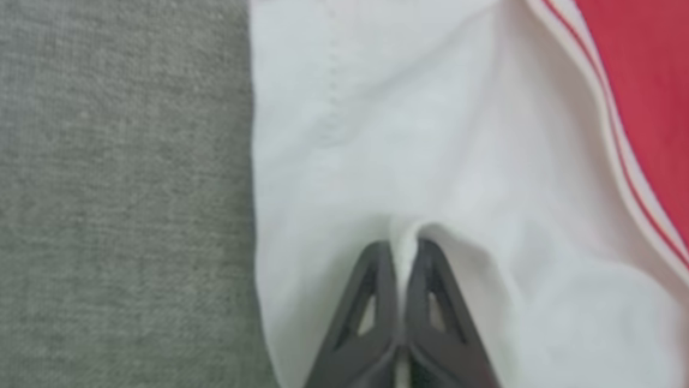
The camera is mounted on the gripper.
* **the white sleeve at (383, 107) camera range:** 11.0cm.
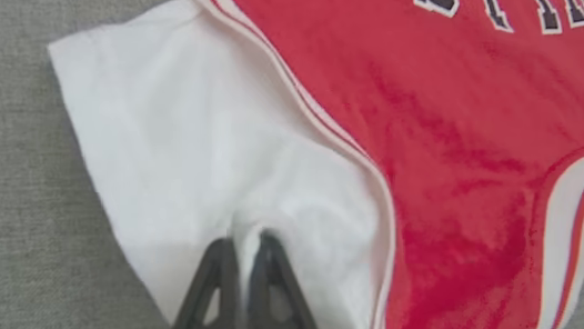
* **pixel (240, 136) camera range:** 16.9cm.
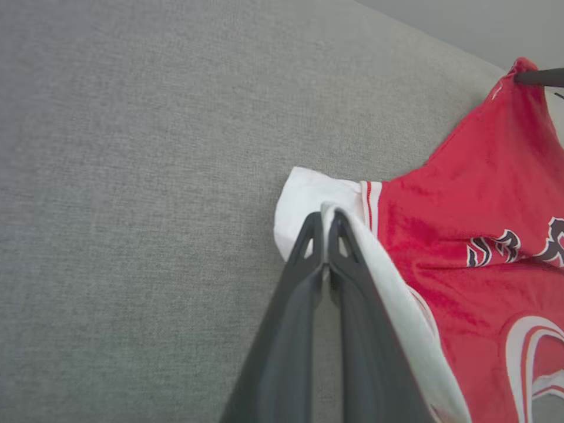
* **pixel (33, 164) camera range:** 15.6cm.
